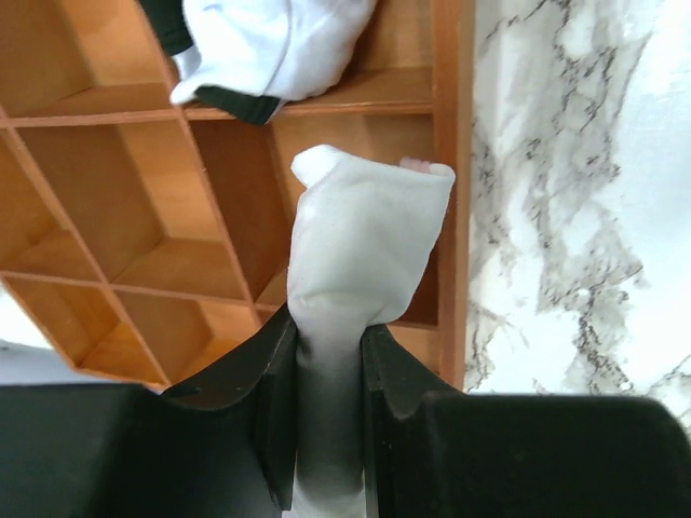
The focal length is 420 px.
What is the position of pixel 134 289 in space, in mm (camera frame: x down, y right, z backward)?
(13, -107, -210)

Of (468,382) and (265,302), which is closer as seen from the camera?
(265,302)

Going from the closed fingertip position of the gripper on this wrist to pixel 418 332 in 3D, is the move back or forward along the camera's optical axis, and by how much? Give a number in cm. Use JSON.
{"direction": "forward", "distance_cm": 7.9}

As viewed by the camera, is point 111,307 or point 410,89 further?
point 111,307

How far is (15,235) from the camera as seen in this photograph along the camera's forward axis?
0.246m

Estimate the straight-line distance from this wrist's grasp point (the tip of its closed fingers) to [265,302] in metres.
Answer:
0.046

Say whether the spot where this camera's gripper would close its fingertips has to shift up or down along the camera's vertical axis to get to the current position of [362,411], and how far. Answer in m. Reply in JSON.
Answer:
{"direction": "down", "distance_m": 0.021}

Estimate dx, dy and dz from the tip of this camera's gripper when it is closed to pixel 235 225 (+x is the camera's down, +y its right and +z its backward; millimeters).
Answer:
(-34, -37, -15)

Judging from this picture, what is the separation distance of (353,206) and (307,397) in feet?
0.173

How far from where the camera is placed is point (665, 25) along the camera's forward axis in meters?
0.125

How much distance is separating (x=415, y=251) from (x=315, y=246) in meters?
0.026

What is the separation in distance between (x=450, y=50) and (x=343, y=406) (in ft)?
0.307

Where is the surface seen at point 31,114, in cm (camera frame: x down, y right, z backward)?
(-5.9, -12.4, -16.4)

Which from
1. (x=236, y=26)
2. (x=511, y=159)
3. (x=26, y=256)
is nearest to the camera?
(x=236, y=26)

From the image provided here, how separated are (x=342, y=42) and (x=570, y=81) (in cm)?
7.9

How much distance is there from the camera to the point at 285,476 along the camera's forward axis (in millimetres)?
107

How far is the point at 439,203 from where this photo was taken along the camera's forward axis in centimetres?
10.9

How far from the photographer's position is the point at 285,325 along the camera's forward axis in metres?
0.118

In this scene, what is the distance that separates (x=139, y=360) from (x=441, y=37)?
10.99 inches

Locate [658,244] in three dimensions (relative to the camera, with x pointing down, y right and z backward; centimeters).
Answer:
(-0.8, 12.3, -16.6)

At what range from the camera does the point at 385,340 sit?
0.347ft

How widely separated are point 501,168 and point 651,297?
0.292 feet

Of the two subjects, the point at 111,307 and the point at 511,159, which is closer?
the point at 511,159

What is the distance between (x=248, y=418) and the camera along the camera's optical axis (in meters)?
0.071

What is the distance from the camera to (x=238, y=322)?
275 mm

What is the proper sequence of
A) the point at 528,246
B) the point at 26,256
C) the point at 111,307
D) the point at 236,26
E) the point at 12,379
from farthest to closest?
the point at 12,379, the point at 111,307, the point at 26,256, the point at 528,246, the point at 236,26

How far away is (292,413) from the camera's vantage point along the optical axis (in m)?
0.118
